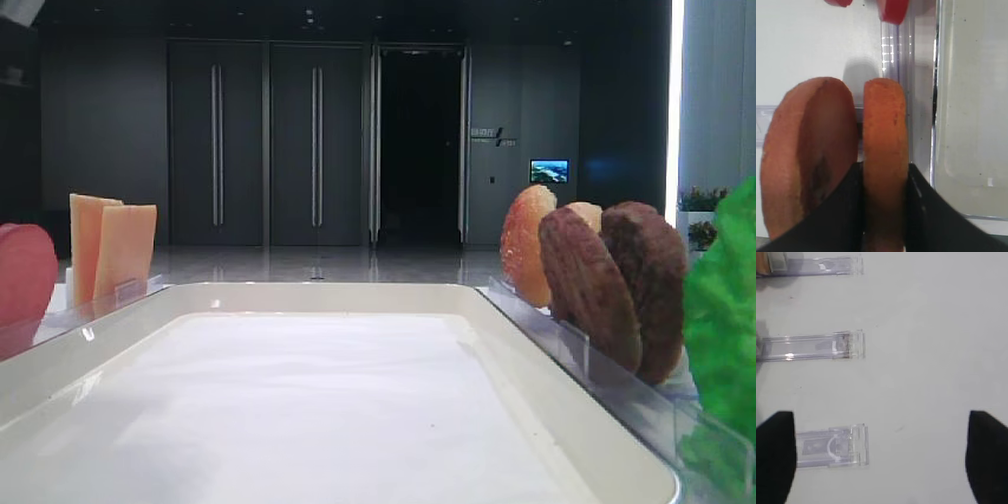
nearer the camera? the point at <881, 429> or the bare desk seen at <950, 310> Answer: point at <881, 429>
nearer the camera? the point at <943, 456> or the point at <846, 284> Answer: point at <943, 456>
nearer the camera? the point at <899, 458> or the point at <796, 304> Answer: point at <899, 458>
